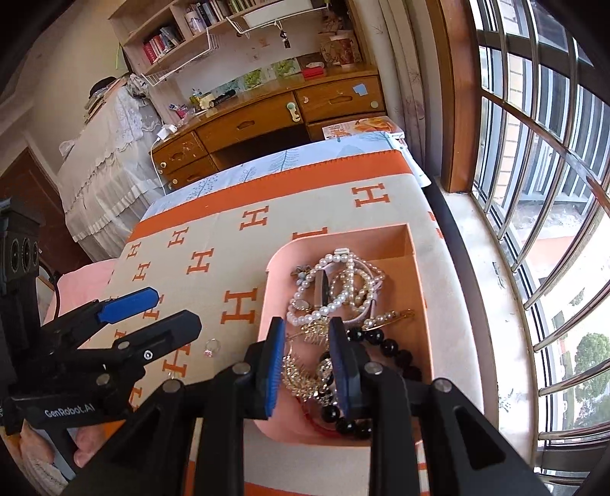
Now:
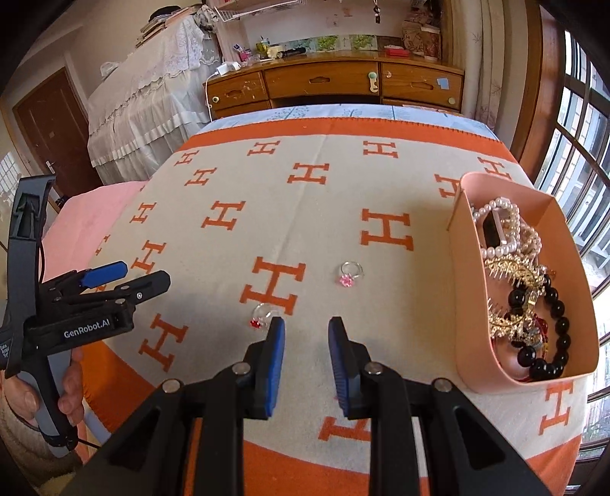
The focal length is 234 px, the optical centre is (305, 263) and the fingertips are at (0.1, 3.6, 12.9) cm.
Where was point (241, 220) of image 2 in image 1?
[162, 311]
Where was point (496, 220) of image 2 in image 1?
[320, 281]
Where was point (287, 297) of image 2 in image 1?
[182, 366]
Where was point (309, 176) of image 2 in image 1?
[199, 265]
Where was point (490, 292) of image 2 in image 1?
[304, 357]
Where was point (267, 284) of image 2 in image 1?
[174, 358]
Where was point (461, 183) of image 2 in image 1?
[268, 265]
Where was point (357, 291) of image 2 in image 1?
[216, 360]
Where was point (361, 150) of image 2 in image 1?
[239, 224]
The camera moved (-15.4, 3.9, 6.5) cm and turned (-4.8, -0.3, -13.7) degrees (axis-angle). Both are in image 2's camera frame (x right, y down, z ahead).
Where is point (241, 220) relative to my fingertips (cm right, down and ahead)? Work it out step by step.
Same point in image 1: (162, 311)
Lens distortion: too large to triangulate
Depth by eye ~ 23.4 cm
Right of the camera ~ -6.6 cm
Down from the camera ~ -4.4 cm
Offset = (right, down, depth) - fingertips = (-6.6, -4.4, 23.4) - (0.1, 3.6, 12.9) = (-6.7, -8.0, 10.5) cm
Between the fingers? no
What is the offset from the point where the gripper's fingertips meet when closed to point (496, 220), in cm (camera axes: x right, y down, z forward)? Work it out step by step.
Same point in image 1: (320, 281)
Lens distortion: too large to triangulate
Depth by eye ~ 14.9 cm
Right of the camera ~ 16.4 cm
Down from the camera ~ -3.6 cm
Offset = (right, down, depth) - fingertips = (16.4, -3.6, 14.9) - (0.1, 3.6, 12.9) = (16.3, -7.2, 2.0) cm
Between the fingers? no
